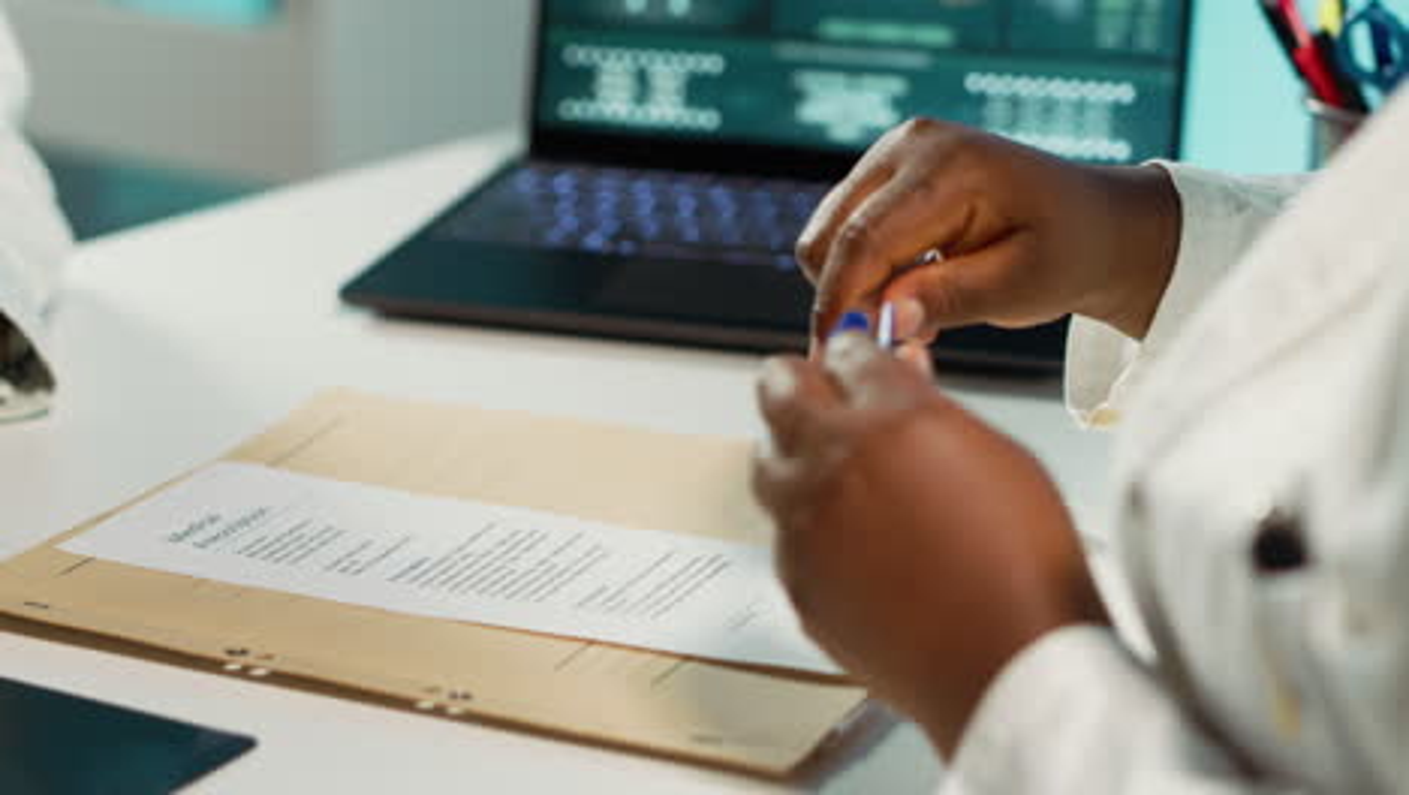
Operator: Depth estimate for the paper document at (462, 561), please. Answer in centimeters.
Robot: 105.8
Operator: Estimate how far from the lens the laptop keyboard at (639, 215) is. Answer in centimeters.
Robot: 145.8
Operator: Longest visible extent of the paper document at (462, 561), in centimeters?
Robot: 29.1
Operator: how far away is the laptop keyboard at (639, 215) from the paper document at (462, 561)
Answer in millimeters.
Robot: 433
